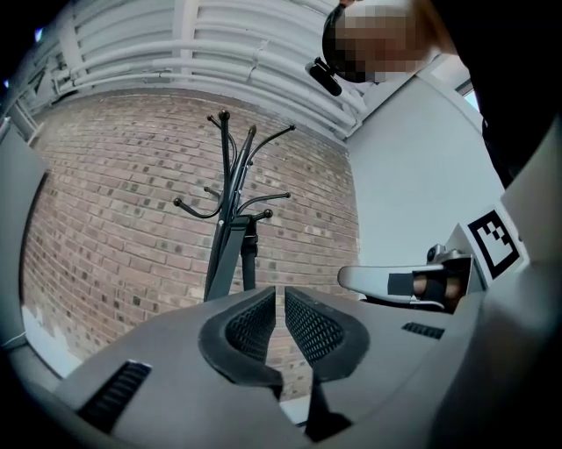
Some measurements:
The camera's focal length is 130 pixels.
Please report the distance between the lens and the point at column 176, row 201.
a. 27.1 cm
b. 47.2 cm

a

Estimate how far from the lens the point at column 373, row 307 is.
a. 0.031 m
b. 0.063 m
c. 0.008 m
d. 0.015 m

b

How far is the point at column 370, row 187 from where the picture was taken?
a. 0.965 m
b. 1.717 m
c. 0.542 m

a

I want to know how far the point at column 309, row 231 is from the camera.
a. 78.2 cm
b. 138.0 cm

a

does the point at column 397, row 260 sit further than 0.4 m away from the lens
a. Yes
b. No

a

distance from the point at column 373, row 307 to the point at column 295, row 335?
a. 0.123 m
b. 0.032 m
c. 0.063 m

c

